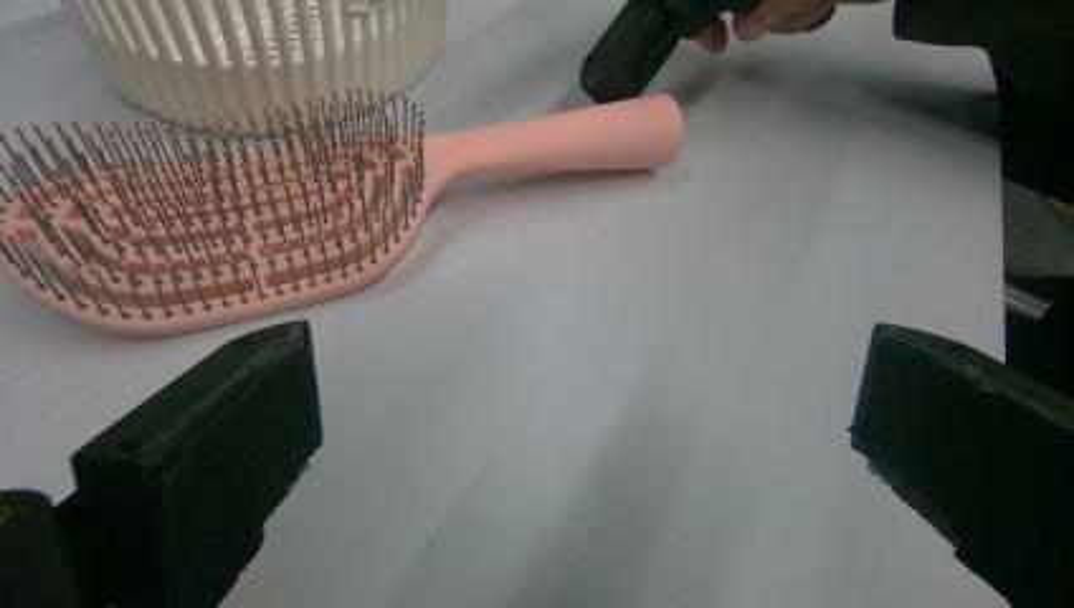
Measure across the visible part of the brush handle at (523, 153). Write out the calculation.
Actual size ≈ 10.1 cm
Edge pixels: (430, 169), (683, 127)
Size in pixels = √((683 − 430)² + (169 − 127)²) = 256 px
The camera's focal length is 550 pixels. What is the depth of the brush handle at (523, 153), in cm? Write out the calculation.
Distance from the camera = focal length × actual size ÷ size in pixels = 550 × 10.1 ÷ 256 = 21.7 cm
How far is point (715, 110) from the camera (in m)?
0.281
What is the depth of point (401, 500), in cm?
14.1
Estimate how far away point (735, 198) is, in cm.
23.9
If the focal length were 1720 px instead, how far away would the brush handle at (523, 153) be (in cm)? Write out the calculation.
Distance from the camera = focal length × actual size ÷ size in pixels = 1720 × 10.1 ÷ 256 = 67.9 cm
